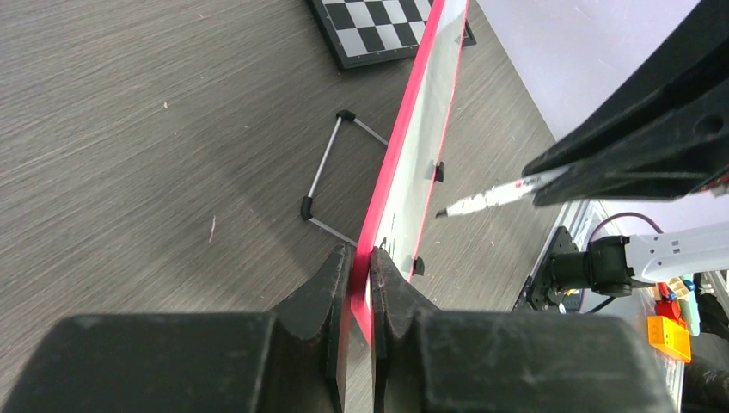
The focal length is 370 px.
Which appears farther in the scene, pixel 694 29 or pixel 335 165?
pixel 335 165

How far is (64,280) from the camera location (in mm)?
274

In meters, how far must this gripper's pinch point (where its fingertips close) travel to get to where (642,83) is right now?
0.156

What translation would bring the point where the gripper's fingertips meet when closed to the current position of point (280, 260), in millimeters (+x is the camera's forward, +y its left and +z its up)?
(227, 82, -34)

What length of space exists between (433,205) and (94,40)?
0.416m

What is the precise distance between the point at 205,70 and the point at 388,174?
306 millimetres

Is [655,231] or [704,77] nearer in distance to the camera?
[704,77]

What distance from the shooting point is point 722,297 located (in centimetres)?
121.9

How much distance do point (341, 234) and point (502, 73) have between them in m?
0.511

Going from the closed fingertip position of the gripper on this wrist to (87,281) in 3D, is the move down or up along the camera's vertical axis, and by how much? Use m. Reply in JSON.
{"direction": "down", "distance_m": 0.038}

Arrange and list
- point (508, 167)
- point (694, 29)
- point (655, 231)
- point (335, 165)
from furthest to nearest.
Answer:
point (655, 231) → point (508, 167) → point (335, 165) → point (694, 29)

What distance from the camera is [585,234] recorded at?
2.557 ft

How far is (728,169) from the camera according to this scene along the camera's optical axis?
17.5 centimetres

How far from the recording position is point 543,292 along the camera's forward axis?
626mm

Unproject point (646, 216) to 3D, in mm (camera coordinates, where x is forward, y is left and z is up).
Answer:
(822, -632, -17)

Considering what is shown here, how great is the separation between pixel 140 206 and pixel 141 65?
13.2cm

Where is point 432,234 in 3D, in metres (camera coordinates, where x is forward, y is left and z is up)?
(0.513, -0.095, -0.035)

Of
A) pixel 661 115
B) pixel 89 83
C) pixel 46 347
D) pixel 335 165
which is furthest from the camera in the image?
pixel 335 165

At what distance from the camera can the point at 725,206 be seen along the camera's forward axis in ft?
2.373

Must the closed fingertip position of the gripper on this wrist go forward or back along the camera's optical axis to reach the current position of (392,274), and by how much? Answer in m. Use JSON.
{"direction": "back", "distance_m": 0.041}

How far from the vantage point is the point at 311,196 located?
414 mm

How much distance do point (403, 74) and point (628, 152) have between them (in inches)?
16.43

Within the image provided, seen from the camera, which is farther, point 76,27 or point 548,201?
point 76,27

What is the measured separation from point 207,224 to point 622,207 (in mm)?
903

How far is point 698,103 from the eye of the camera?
0.506 ft

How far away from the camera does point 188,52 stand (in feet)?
1.204

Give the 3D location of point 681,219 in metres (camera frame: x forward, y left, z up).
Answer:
(0.783, -0.677, -0.023)
